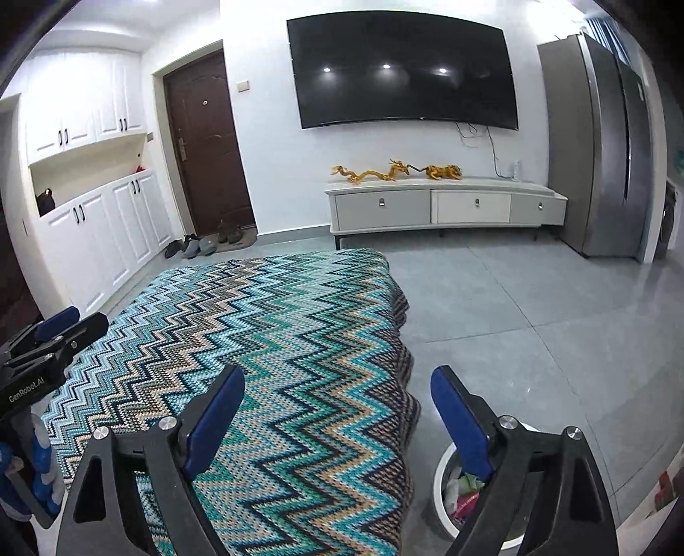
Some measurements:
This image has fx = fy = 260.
sensor-to-pixel (127, 394) distance (m) = 0.266
sensor-to-grey tile floor at (534, 321) distance (m) = 0.912
sensor-to-white round trash bin at (441, 482) distance (m) = 0.312
sensor-to-pixel (272, 512) distance (m) = 0.154
sensor-to-pixel (200, 170) distance (m) = 2.147
